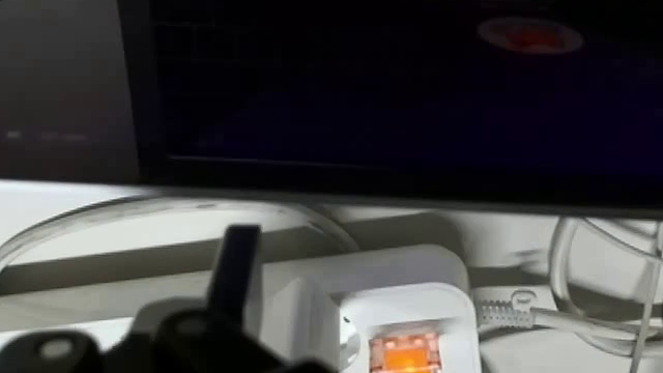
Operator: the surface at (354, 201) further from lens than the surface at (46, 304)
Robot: No
